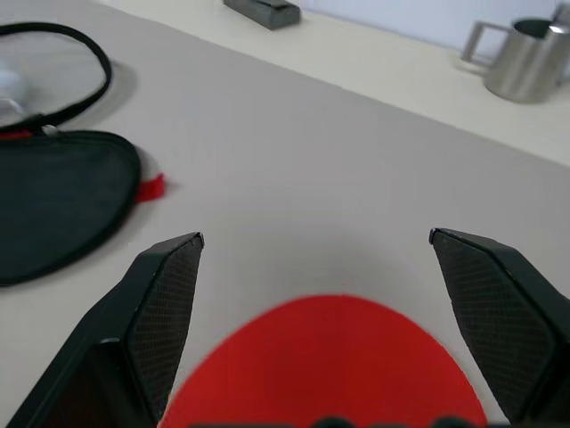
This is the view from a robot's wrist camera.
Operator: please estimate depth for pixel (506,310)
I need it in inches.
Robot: 2.7
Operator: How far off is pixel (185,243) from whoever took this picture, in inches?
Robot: 3.6
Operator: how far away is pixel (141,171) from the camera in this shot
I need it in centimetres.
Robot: 29.4
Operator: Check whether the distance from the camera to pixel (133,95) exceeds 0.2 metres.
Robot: yes
